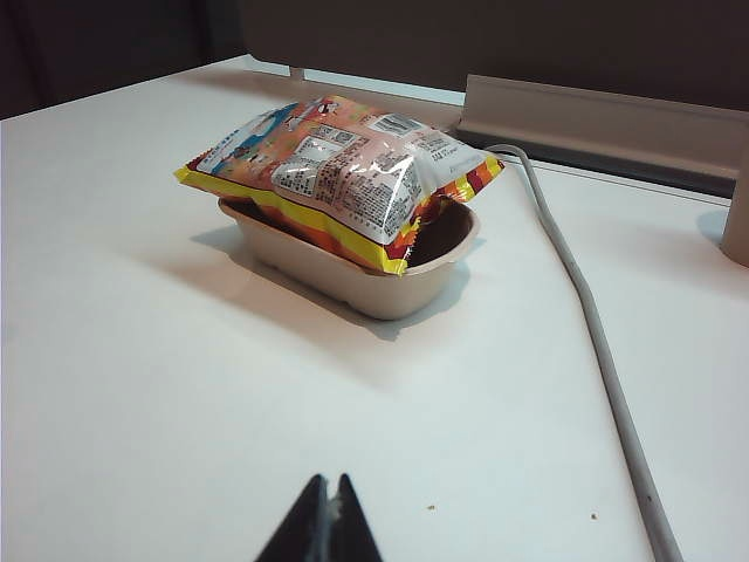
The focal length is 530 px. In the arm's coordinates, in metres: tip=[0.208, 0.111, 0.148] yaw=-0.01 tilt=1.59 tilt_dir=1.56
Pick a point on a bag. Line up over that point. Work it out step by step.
Bag: pixel (341, 170)
Where the gripper would land: below the picture
Gap right in the picture ≈ -0.020 m
Gap up in the picture ≈ 0.240 m
Picture right, in the arm's axes = (cos(yaw), sin(yaw)) = (cos(-0.01), sin(-0.01)) = (1.000, -0.010)
Picture up, in the arm's axes = (-sin(yaw), cos(yaw)) = (0.010, 1.000)
Move = gap right × picture right + gap up × picture up = -0.020 × (1.000, -0.010) + 0.240 × (0.010, 1.000) = (-0.018, 0.240) m
Goal = tip + move = (0.208, 0.111) + (-0.018, 0.240) = (0.190, 0.351) m
Distance to move = √((-0.018)² + 0.240²) = 0.241 m
Lined up already (within 0.02 m)? 0.241 ≥ 0.02, so no
